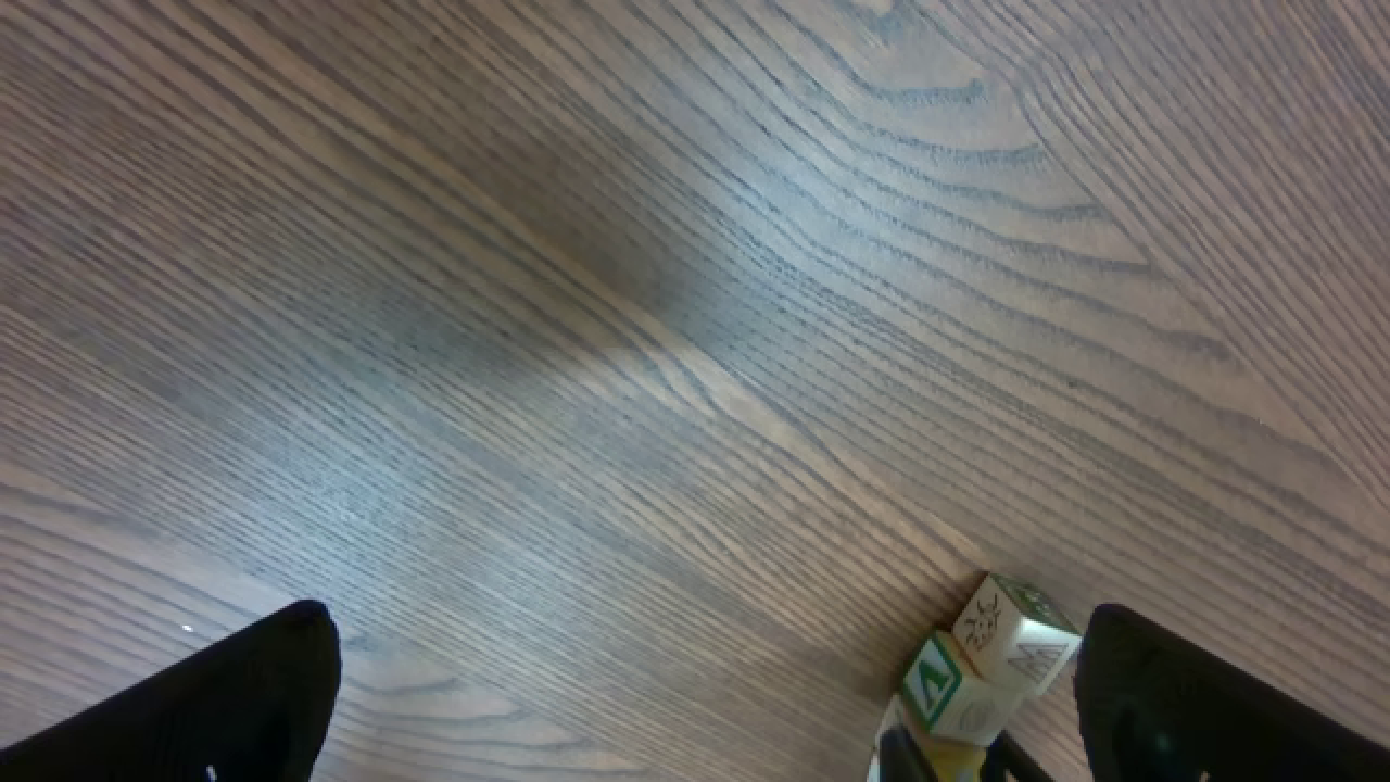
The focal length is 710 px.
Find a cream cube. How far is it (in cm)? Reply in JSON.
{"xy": [958, 707], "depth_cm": 27.3}
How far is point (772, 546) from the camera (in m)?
0.27
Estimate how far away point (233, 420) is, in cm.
22.7
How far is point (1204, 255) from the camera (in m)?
0.25
